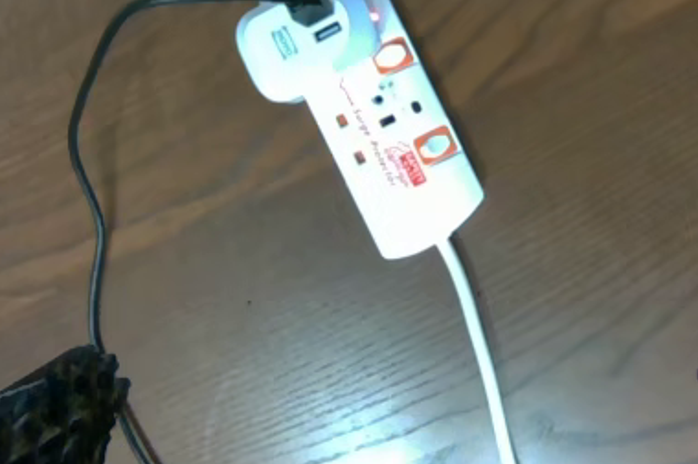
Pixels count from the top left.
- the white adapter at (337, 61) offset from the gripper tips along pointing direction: 21.4 cm.
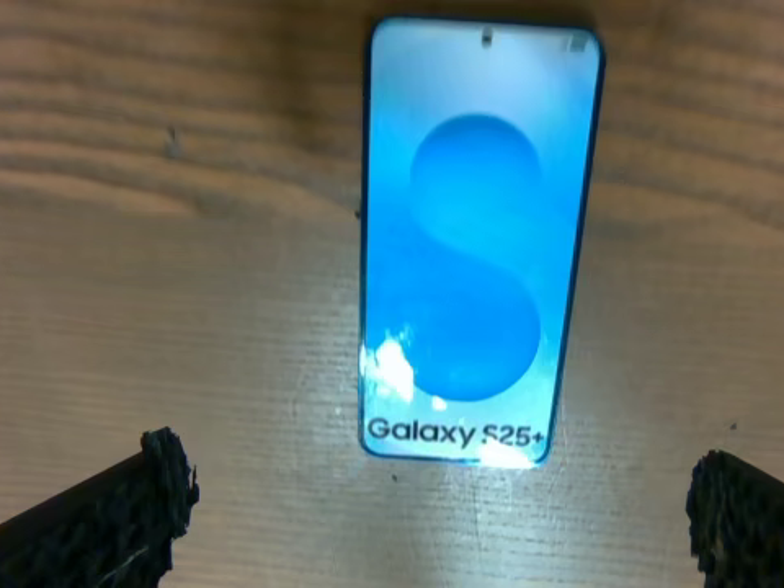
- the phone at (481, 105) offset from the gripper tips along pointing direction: 10.6 cm.
